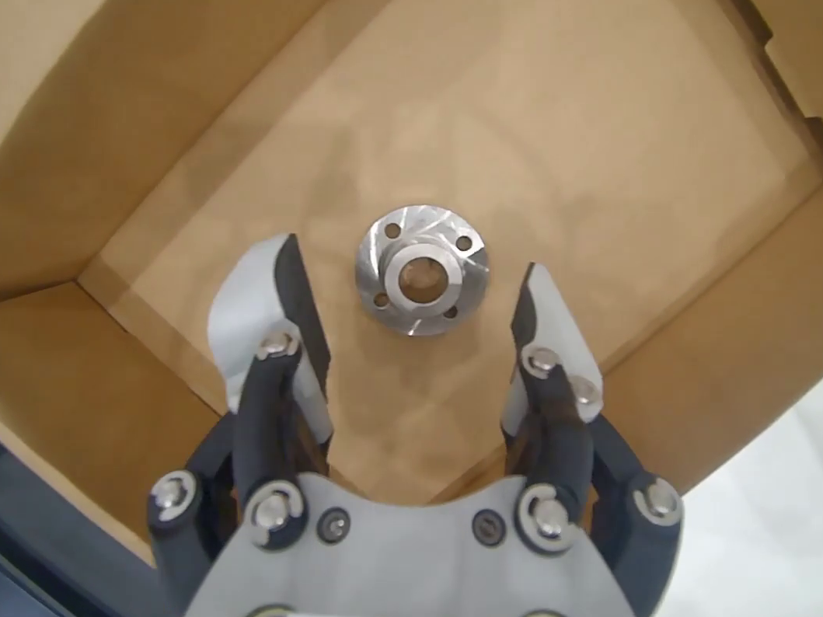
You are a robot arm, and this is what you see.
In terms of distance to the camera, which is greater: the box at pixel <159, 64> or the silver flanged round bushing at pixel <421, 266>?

the silver flanged round bushing

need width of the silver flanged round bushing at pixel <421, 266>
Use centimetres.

~5.7 centimetres

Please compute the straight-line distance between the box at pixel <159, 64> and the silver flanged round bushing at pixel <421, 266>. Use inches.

~4.5 inches

